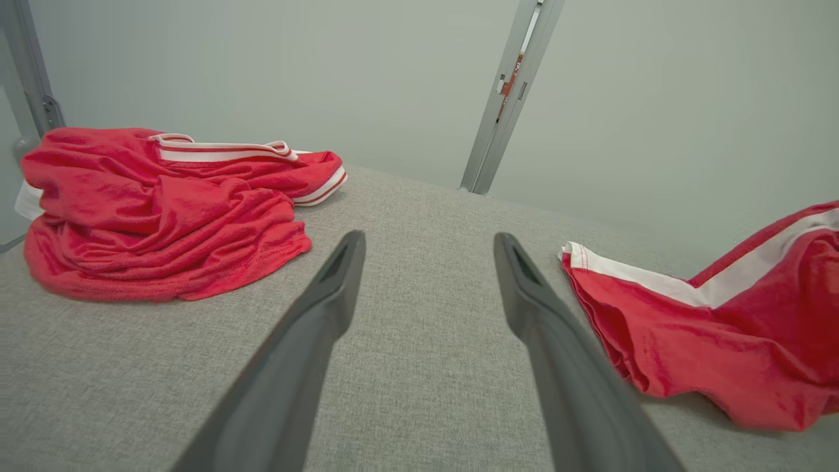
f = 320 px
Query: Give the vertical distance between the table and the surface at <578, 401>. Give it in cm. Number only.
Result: 14.0
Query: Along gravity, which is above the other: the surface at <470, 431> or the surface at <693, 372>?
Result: surface at <693, 372>
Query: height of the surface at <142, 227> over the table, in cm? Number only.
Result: 2.3
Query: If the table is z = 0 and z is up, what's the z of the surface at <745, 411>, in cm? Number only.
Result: 1.7
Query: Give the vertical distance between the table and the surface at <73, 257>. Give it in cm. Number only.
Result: 1.9
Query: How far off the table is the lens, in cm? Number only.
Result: 19.2
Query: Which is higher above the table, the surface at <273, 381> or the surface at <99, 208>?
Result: surface at <273, 381>
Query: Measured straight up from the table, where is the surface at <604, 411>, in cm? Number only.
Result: 14.2
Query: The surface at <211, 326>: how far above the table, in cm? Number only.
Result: 0.0
